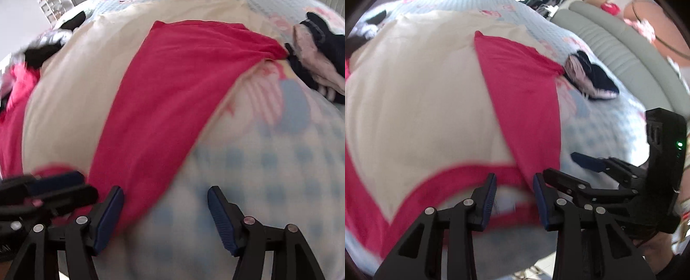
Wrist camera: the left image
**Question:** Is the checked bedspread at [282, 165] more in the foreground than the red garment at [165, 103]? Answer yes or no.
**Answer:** yes

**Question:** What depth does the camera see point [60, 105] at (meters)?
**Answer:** approximately 0.21 m

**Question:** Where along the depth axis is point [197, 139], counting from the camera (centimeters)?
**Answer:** approximately 14 cm

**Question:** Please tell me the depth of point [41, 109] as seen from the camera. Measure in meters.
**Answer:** approximately 0.21 m

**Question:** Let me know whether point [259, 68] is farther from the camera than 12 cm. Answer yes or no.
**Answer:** yes

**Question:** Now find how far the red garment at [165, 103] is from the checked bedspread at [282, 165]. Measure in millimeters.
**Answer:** approximately 130 mm

